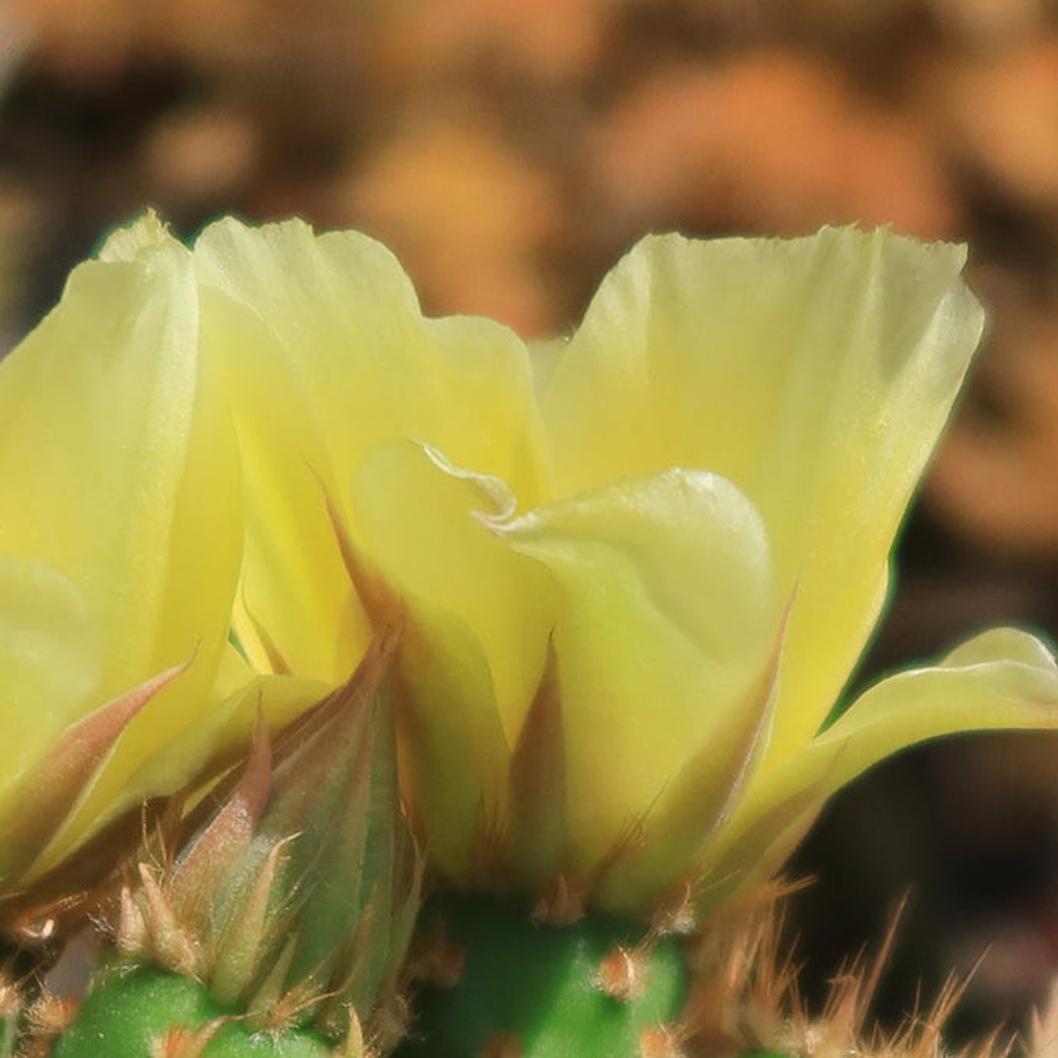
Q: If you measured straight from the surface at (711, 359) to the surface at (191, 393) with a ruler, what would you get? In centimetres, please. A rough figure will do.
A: 4 centimetres
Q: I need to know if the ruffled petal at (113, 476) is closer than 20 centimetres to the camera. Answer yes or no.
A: no
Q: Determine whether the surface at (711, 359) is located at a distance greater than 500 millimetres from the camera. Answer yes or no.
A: no
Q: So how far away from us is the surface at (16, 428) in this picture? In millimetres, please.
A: 277 millimetres
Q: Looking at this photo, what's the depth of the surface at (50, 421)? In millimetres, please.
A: 276 millimetres
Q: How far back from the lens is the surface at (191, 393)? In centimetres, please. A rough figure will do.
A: 28 centimetres
